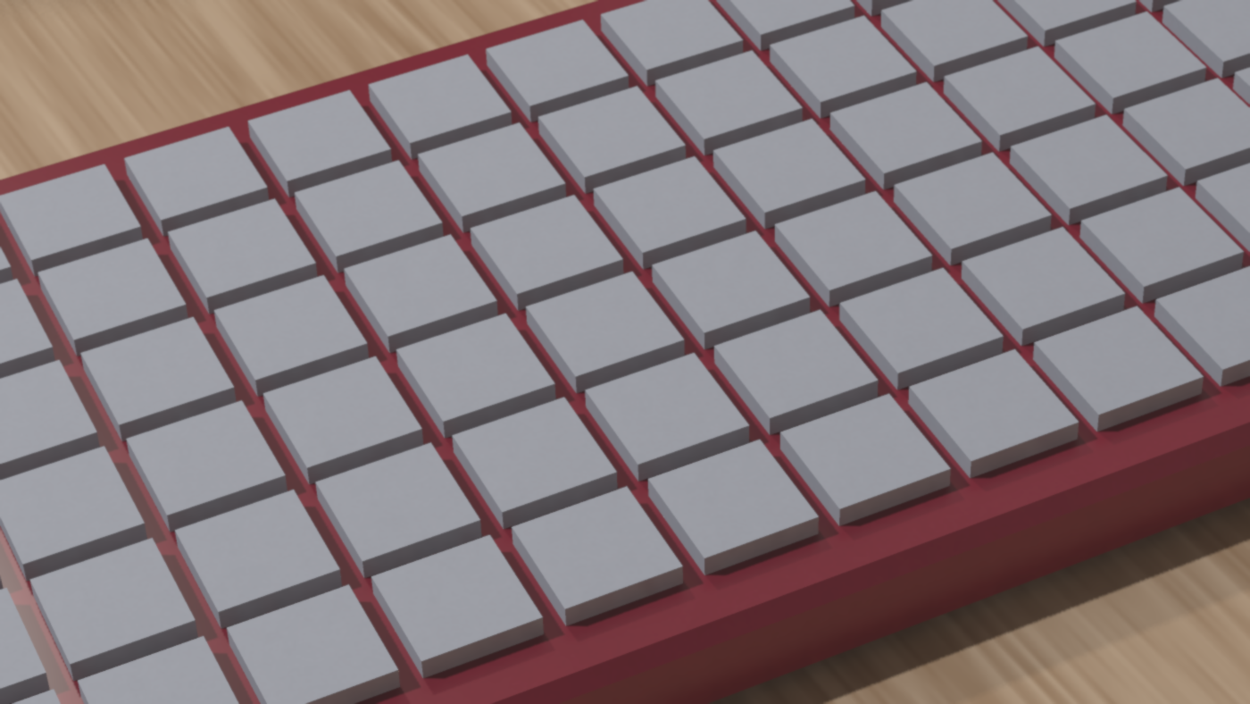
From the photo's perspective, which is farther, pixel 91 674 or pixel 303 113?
pixel 303 113

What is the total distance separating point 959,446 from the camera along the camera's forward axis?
40.3cm

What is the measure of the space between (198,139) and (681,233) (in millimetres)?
74

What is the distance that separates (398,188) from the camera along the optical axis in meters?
0.45

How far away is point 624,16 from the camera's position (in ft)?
1.56

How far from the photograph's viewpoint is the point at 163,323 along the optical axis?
1.409ft

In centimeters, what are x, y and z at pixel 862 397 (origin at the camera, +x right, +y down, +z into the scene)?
(3.1, 0.6, 41.4)

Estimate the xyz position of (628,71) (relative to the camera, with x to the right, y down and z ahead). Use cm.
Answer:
(0.0, -4.2, 47.1)

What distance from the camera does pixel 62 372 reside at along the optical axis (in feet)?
1.38

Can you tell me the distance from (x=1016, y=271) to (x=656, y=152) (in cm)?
5.6

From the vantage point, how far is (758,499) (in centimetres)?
39.7

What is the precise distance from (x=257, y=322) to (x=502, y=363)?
0.114 feet

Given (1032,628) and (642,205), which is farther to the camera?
(642,205)

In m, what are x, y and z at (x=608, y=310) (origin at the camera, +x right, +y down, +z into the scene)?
(-0.002, -0.006, 0.426)

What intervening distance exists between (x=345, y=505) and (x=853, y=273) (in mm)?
79

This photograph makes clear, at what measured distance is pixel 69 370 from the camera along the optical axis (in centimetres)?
42.4

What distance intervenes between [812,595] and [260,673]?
6.9cm

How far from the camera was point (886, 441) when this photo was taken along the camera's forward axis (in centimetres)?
40.4

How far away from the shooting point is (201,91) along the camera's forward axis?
49.4 cm

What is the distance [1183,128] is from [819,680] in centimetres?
10.7
